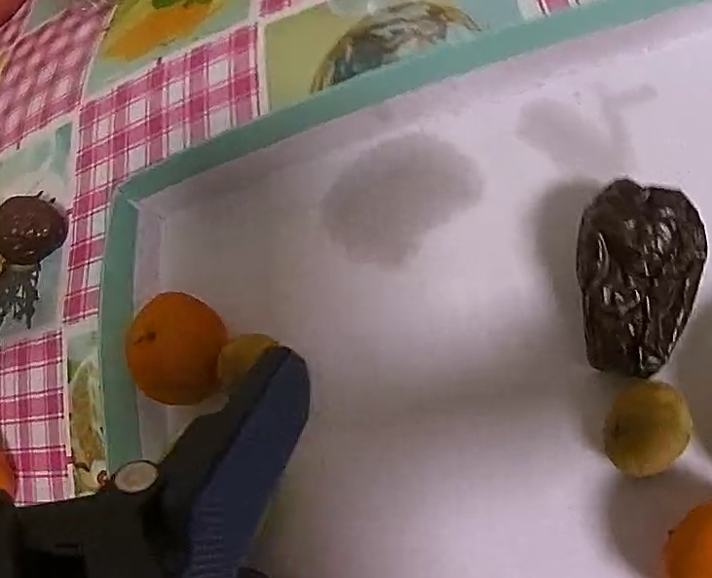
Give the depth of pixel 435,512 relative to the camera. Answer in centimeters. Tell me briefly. Maybe 17.1 cm.
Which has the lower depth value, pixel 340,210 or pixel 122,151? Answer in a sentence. Pixel 340,210 is closest.
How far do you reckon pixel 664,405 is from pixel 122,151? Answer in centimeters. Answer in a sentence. They're about 25.9 cm apart.
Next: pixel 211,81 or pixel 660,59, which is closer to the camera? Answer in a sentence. The nearer one is pixel 660,59.
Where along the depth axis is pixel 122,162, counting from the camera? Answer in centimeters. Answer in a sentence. The camera is 27.6 cm from pixel 122,162.
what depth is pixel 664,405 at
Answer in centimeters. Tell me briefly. About 13.5 cm from the camera.
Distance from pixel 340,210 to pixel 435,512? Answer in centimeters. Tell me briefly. Close to 10.8 cm.
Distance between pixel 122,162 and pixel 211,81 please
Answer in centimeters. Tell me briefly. Just about 6.1 cm.
